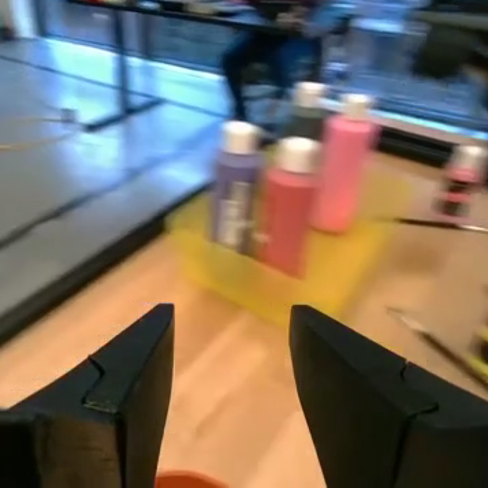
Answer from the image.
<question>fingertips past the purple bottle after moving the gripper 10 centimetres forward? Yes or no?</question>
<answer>no</answer>
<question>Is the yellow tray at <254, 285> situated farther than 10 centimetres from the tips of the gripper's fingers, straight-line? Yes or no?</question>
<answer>yes</answer>
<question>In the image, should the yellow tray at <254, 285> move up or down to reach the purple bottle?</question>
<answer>up</answer>
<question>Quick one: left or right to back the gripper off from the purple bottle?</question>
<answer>left</answer>
